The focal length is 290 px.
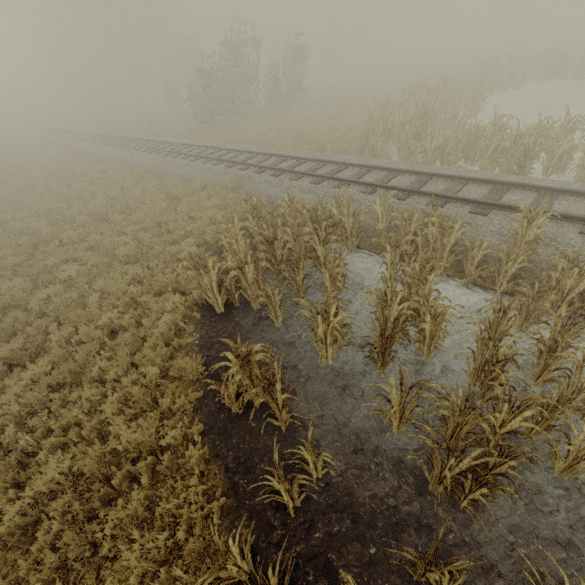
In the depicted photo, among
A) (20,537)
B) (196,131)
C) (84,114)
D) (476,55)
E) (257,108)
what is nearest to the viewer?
(20,537)

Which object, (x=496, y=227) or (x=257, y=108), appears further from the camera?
(x=257, y=108)

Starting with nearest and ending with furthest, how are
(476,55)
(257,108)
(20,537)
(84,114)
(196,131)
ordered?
(20,537) < (196,131) < (257,108) < (476,55) < (84,114)

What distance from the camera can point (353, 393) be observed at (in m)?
5.62

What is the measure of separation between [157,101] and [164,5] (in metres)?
16.3

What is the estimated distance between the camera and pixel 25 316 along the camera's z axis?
27.6 ft

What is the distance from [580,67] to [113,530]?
34171 millimetres

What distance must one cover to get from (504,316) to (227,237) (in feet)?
23.8

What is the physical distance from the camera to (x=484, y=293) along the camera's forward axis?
7.02m

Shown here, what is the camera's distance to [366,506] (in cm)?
424

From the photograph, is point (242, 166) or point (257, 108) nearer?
point (242, 166)

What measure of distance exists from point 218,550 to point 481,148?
14064 millimetres

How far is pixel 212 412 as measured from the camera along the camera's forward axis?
5711 mm

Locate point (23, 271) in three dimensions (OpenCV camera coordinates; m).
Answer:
(-9.54, -0.73, 10.37)

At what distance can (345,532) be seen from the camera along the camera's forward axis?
405 cm

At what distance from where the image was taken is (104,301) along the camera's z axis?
8.61m

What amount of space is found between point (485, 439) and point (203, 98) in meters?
31.4

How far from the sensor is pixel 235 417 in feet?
18.3

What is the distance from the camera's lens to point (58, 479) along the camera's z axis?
4.73m

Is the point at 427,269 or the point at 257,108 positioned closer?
the point at 427,269
